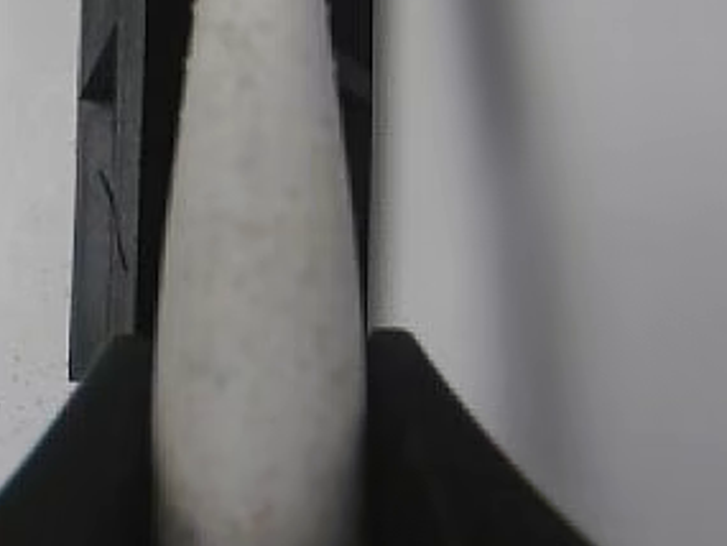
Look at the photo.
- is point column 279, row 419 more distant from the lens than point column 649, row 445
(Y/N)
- N
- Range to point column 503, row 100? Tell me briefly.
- Along the camera's viewing axis, point column 503, row 100 is 0.335 m out.
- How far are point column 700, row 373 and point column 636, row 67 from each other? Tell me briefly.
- The distance from point column 700, row 373 to point column 636, row 67 is 0.082 m.
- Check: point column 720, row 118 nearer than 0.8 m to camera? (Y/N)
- Y
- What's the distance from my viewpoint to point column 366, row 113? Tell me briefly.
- The camera is separated from point column 366, row 113 by 0.331 m.
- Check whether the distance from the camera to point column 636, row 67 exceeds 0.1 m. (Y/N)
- Y
